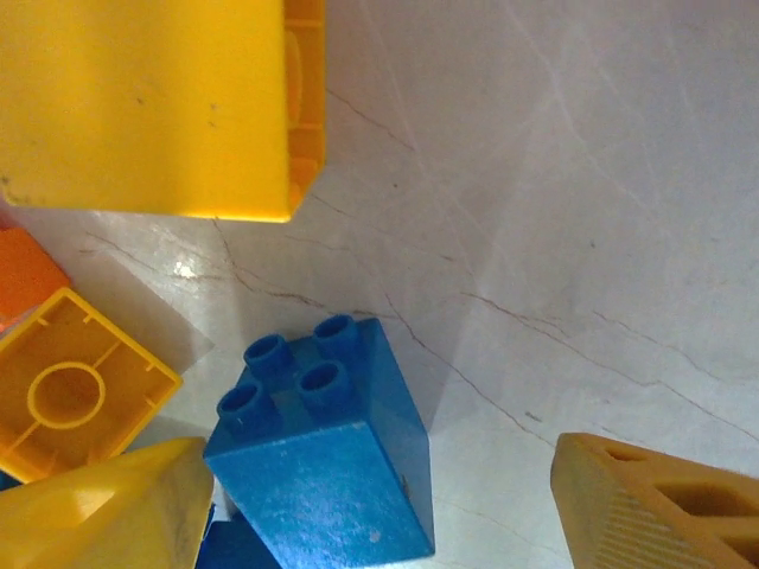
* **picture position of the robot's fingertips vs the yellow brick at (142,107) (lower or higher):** Lower.
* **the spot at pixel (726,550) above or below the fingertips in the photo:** Below.
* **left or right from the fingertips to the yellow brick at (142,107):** Left.
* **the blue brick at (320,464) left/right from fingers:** 1.1 centimetres to the left.
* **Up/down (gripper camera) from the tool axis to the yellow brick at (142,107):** Up.
